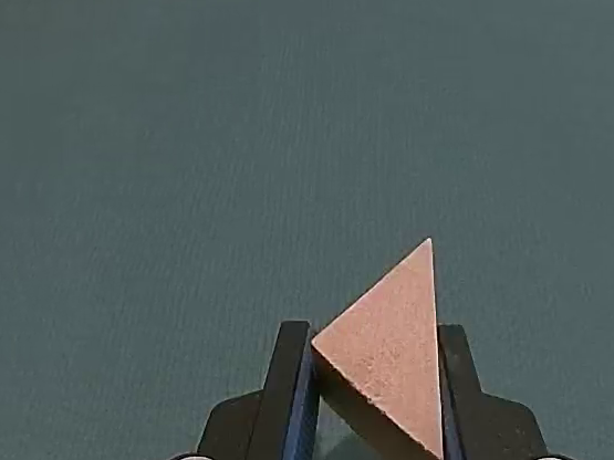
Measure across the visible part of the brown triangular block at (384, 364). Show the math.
Physical span ~ 1.9 cm
Edge pixels: (319, 368), (438, 361)
Apparent span = sqrt((438 - 319)**2 + (368 - 361)**2) = 119 px
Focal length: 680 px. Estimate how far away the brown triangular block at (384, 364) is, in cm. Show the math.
Distance = focal length * physical span / apparent span = 680 * 1.9 / 119 = 10.9 cm
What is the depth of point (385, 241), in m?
0.218
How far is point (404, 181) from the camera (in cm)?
23.7
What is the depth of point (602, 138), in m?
0.260
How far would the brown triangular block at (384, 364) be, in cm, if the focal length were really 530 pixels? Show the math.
Distance = focal length * physical span / apparent span = 530 * 1.9 / 119 = 8.5 cm
